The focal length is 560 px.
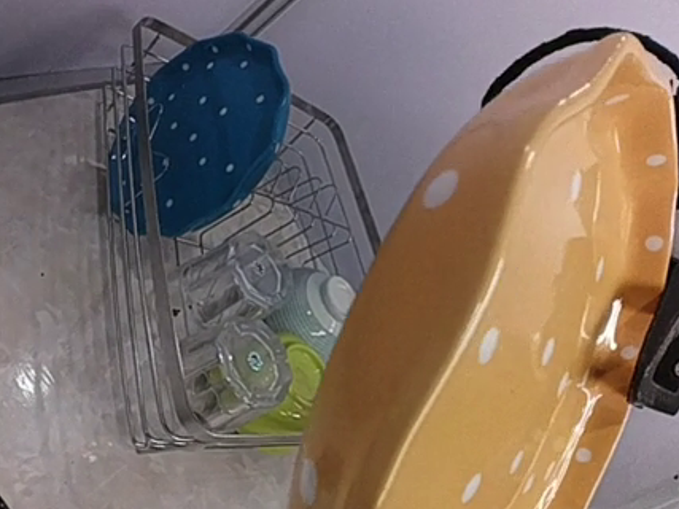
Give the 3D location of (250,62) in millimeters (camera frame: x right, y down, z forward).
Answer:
(-75, -165, 459)

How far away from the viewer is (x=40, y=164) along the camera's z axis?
44.5 cm

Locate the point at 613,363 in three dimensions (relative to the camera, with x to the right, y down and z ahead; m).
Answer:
(0.104, 0.040, 0.193)

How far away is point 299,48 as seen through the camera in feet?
2.426

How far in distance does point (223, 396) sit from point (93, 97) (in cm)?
37.0

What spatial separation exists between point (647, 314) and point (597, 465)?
0.061 metres

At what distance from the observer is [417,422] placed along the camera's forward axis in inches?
2.56

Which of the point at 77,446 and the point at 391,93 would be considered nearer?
the point at 77,446

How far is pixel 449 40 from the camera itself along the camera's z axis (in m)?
0.661

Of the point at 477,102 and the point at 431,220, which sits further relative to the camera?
the point at 477,102

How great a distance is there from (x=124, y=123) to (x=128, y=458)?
0.941 ft

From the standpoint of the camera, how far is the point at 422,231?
3.06 inches

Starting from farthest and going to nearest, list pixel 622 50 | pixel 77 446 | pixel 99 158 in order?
1. pixel 99 158
2. pixel 77 446
3. pixel 622 50

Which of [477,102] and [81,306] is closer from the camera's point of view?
[81,306]

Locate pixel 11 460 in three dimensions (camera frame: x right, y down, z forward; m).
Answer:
(-0.214, 0.132, 0.306)

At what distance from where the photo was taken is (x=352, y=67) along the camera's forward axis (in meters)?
0.719

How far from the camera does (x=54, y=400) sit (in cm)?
35.6

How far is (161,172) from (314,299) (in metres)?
0.188

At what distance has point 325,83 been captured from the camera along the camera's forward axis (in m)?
0.740

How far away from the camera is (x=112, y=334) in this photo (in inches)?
16.77

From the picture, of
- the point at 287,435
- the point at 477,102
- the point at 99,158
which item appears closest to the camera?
the point at 287,435

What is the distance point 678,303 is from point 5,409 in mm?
389

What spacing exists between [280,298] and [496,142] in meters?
0.365
